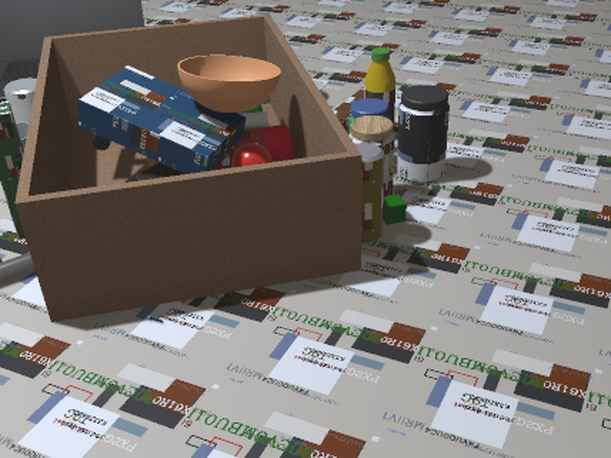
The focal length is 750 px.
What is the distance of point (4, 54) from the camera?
5.657 ft

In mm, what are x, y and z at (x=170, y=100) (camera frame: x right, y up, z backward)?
(-207, 197, -1170)

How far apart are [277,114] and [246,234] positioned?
0.530 meters

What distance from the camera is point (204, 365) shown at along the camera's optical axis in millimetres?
854

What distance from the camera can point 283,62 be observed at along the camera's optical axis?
1266 millimetres

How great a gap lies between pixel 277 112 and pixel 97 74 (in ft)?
1.083

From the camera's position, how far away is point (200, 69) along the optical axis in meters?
1.210

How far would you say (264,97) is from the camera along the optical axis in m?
1.140

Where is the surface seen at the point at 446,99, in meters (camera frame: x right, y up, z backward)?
(0.211, 0.194, -1.133)

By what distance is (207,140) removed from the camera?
3.657ft

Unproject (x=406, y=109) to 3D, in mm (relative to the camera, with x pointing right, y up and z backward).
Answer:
(152, 181, -1143)

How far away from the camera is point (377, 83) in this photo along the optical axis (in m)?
1.265

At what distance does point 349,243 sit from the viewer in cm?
97.3

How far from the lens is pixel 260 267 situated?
3.154 feet

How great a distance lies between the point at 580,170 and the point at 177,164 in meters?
0.638

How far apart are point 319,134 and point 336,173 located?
0.562 feet
